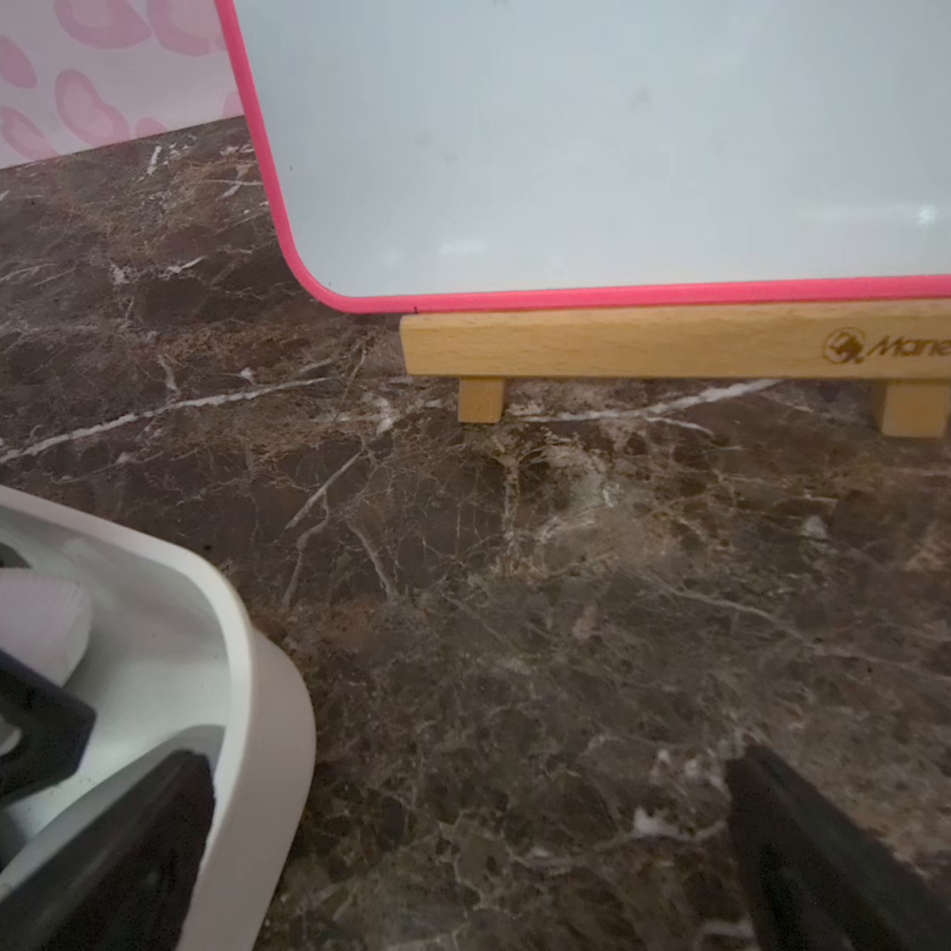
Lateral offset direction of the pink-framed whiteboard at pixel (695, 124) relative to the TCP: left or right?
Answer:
right
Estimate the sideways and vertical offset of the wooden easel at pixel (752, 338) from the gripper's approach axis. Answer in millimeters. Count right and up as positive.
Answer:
(85, 52)
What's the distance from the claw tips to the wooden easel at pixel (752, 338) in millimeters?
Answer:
138
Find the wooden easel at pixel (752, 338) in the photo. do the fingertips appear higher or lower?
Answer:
lower
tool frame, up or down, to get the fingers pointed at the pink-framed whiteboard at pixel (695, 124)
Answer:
up
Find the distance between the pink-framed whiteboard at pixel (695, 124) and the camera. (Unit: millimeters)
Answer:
150
